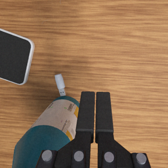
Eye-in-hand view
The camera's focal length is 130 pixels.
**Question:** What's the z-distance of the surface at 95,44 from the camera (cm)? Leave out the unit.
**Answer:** 19.1

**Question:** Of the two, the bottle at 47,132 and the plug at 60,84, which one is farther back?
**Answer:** plug

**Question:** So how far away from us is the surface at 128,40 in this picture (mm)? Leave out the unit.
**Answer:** 184

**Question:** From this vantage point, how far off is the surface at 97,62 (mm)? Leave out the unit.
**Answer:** 198

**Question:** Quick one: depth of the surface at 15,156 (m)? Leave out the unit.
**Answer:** 0.120

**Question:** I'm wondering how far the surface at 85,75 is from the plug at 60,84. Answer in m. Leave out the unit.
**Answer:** 0.039

